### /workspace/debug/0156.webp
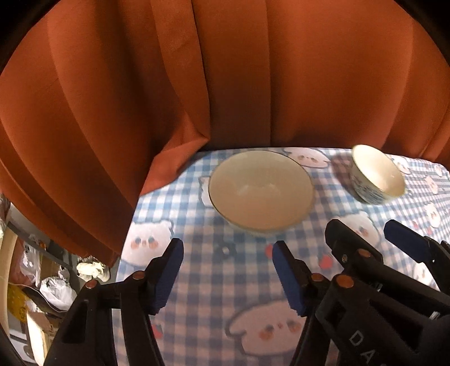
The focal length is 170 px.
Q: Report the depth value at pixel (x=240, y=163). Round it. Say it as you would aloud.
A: Twenty-three centimetres.
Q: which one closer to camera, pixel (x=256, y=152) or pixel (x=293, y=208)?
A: Pixel (x=293, y=208).
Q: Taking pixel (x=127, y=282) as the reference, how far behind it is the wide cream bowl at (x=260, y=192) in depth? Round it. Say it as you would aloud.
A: Eighteen centimetres.
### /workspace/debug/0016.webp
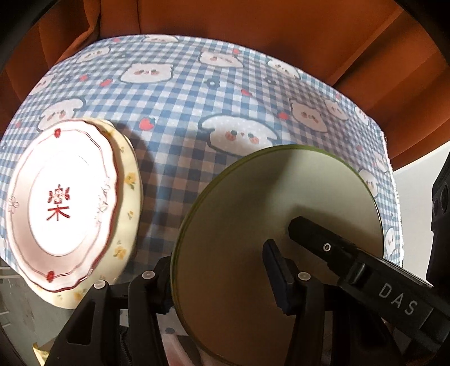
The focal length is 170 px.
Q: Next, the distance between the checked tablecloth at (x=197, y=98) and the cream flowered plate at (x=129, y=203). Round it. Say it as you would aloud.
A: Twenty centimetres.
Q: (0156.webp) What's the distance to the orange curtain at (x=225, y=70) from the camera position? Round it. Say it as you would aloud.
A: Twenty centimetres.
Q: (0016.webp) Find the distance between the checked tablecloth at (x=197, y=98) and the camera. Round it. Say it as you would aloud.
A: Twenty-four centimetres.
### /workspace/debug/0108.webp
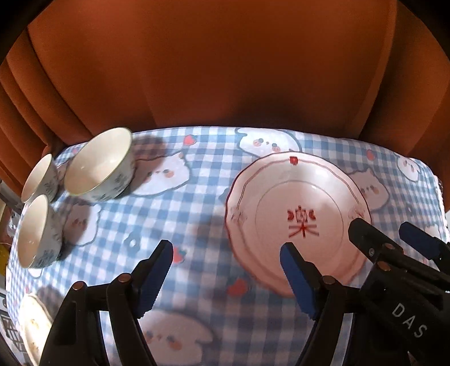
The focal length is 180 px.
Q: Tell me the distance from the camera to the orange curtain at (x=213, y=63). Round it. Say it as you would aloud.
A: Twenty centimetres.
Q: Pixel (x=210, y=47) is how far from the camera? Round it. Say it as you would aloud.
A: Eighteen centimetres.
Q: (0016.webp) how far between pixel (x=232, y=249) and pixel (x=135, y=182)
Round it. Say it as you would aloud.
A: Ten centimetres.
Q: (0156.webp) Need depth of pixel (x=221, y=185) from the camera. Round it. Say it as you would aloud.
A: Twenty-two centimetres.
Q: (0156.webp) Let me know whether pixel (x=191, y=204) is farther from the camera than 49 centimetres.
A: No.
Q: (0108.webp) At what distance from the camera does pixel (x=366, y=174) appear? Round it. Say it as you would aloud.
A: Twenty-three centimetres.
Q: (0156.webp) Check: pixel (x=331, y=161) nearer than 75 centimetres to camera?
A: Yes.
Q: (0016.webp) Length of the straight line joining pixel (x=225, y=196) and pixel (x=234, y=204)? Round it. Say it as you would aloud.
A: One centimetre.
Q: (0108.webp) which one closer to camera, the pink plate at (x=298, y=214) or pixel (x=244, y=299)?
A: Pixel (x=244, y=299).
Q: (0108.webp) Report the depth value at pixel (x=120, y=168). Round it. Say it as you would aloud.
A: Eighteen centimetres.
